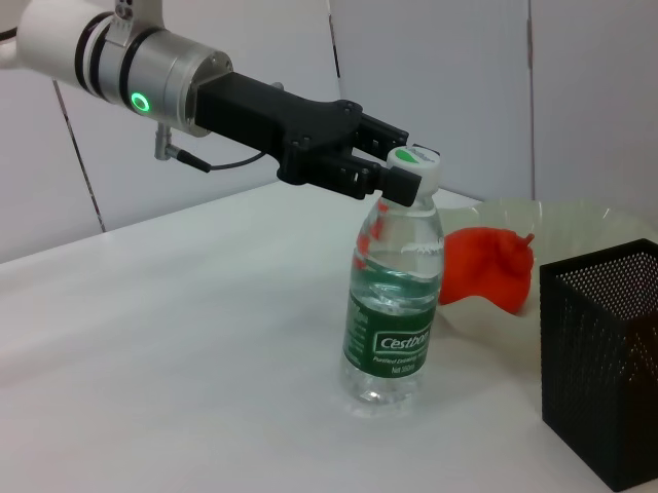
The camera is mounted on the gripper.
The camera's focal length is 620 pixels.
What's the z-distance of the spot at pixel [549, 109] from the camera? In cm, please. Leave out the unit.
64.0
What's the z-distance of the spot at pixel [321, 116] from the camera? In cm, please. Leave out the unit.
38.7
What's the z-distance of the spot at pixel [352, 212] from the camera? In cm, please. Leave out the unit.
82.2
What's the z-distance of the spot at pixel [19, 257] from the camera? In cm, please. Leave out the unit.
86.4
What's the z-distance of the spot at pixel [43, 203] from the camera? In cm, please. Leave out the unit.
85.8
